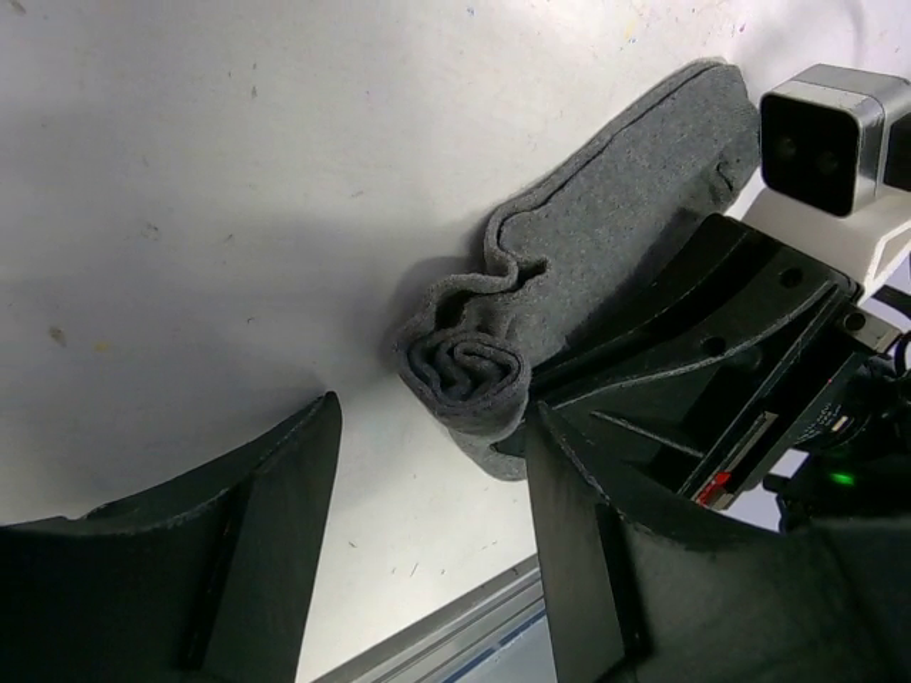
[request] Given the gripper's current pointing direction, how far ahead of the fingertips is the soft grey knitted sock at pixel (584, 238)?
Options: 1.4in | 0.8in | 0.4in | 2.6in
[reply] 2.6in
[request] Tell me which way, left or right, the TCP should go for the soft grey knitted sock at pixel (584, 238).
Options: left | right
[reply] right
